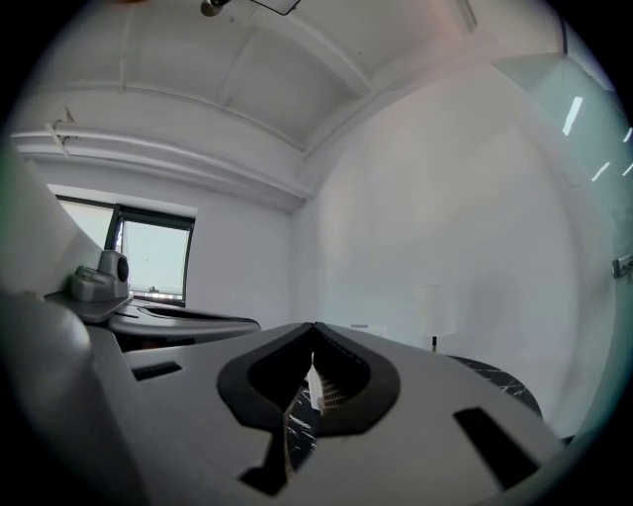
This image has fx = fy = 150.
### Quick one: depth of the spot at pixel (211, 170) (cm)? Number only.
102.5

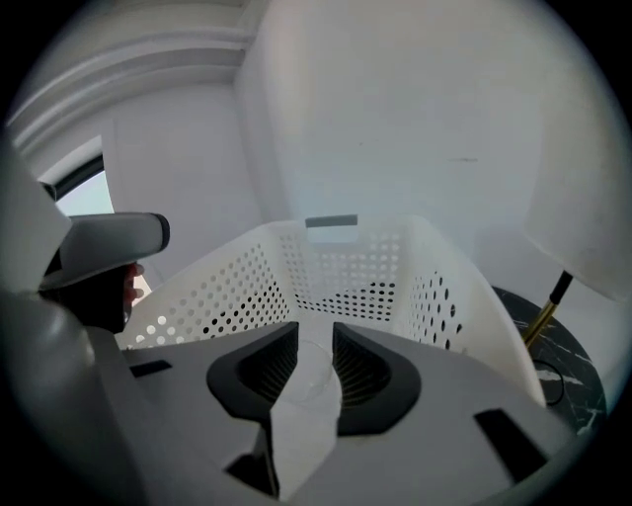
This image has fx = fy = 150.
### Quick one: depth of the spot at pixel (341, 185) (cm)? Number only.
50.4

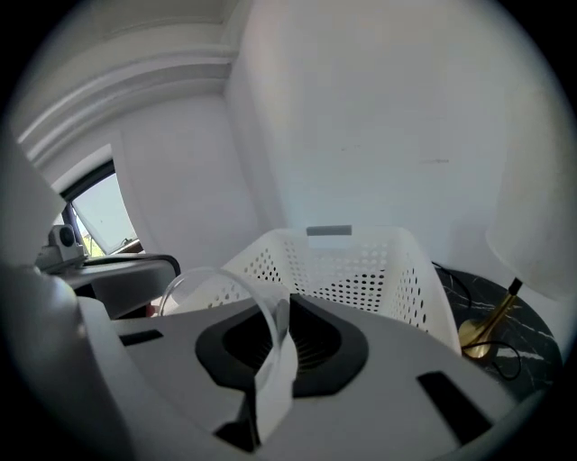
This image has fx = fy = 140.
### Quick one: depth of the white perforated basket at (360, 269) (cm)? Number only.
22.8

